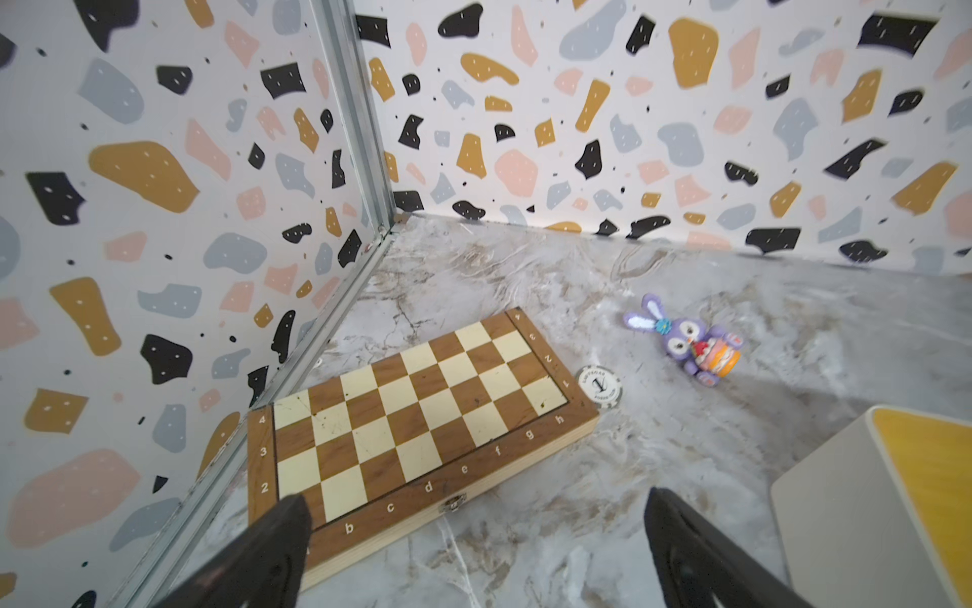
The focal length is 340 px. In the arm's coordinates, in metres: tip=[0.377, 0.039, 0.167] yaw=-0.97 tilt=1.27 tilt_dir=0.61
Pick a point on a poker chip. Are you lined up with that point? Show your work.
Poker chip: pixel (597, 386)
Spot straight below the gripper: below the image
Error right in the image ≈ 0.101 m
Error up in the image ≈ 0.144 m
Image right, in the arm's axes = (cos(yaw), sin(yaw)) = (cos(-0.97), sin(-0.97)) = (0.565, -0.825)
Image up, in the arm's axes = (-sin(yaw), cos(yaw)) = (0.825, 0.565)
Move = error right × image right + error up × image up = 0.101 × (0.565, -0.825) + 0.144 × (0.825, 0.565) = (0.176, -0.002) m
New position = tip + move = (0.377, 0.039) + (0.176, -0.002) = (0.553, 0.037) m
Length of the move = √(0.176² + (-0.002)²) = 0.176 m
Lined up (within 0.02 m)? 0.176 ≥ 0.02, so no
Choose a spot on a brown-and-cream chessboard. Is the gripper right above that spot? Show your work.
Brown-and-cream chessboard: pixel (421, 416)
Spot straight below the gripper: below the image
Error right in the image ≈ -0.048 m
Error up in the image ≈ 0.102 m
Image right, in the arm's axes = (cos(yaw), sin(yaw)) = (cos(-0.97), sin(-0.97)) = (0.565, -0.825)
Image up, in the arm's axes = (-sin(yaw), cos(yaw)) = (0.825, 0.565)
Move = error right × image right + error up × image up = -0.048 × (0.565, -0.825) + 0.102 × (0.825, 0.565) = (0.057, 0.097) m
New position = tip + move = (0.377, 0.039) + (0.057, 0.097) = (0.434, 0.136) m
Length of the move = √(0.057² + 0.097²) = 0.113 m
Lined up (within 0.02 m)? 0.113 ≥ 0.02, so no
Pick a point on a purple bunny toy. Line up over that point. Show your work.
Purple bunny toy: pixel (689, 341)
Spot straight below the gripper: below the image
Error right in the image ≈ 0.184 m
Error up in the image ≈ 0.171 m
Image right, in the arm's axes = (cos(yaw), sin(yaw)) = (cos(-0.97), sin(-0.97)) = (0.565, -0.825)
Image up, in the arm's axes = (-sin(yaw), cos(yaw)) = (0.825, 0.565)
Move = error right × image right + error up × image up = 0.184 × (0.565, -0.825) + 0.171 × (0.825, 0.565) = (0.245, -0.055) m
New position = tip + move = (0.377, 0.039) + (0.245, -0.055) = (0.622, -0.016) m
Length of the move = √(0.245² + (-0.055)²) = 0.251 m
Lined up to begin with (within 0.02 m)? 0.251 ≥ 0.02, so no
